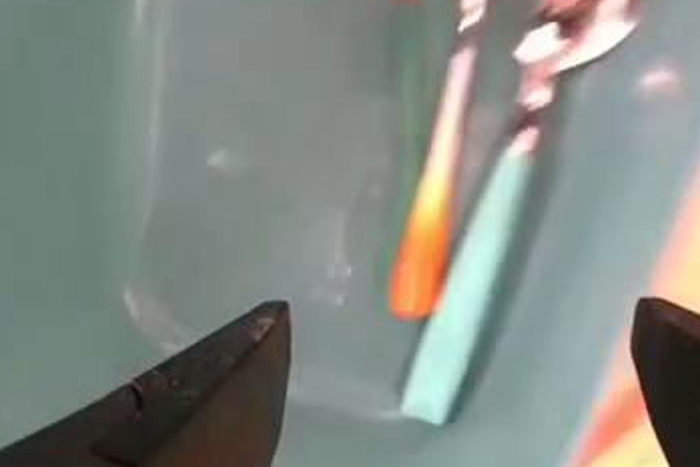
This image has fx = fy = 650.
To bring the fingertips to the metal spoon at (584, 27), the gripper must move 1.8 in to the right, 1.6 in up and 4.5 in forward.
